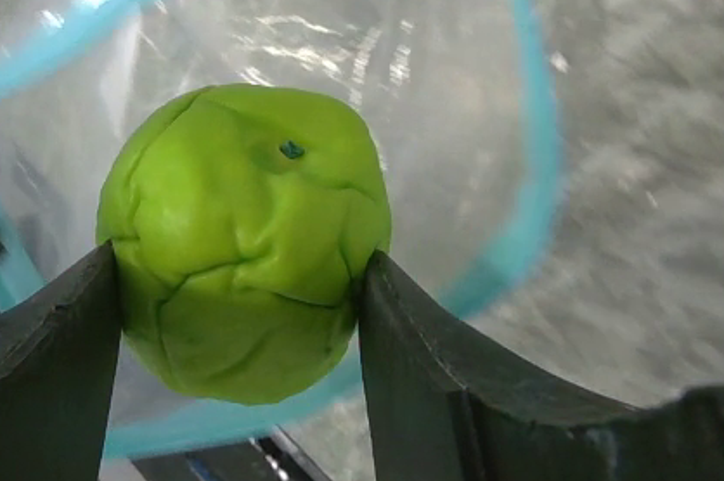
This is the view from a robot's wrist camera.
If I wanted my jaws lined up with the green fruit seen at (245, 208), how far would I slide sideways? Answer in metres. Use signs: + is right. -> +0.002
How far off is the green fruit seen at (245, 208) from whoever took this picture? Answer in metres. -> 0.125
